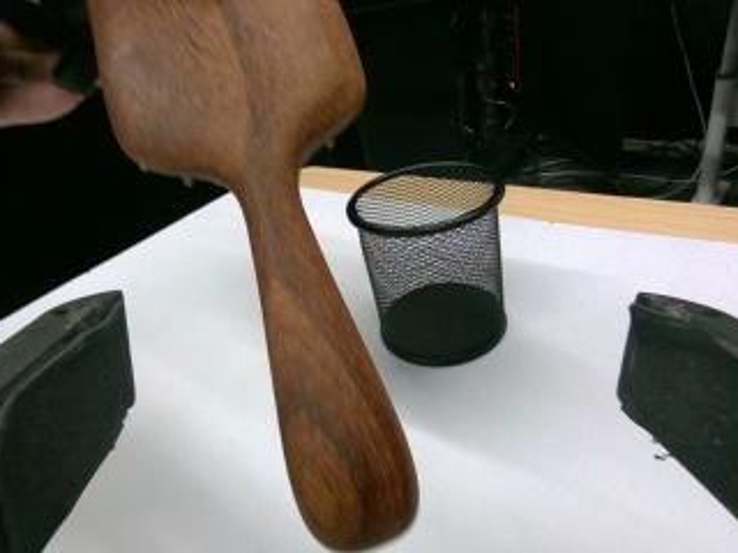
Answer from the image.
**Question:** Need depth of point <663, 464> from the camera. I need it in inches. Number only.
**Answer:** 9

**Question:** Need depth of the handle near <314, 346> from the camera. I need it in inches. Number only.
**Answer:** 5

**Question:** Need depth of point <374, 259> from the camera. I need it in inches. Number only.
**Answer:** 11

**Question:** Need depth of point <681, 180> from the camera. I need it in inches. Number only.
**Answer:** 69

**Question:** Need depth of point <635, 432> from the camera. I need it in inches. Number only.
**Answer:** 10

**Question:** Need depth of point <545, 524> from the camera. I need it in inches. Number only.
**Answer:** 9

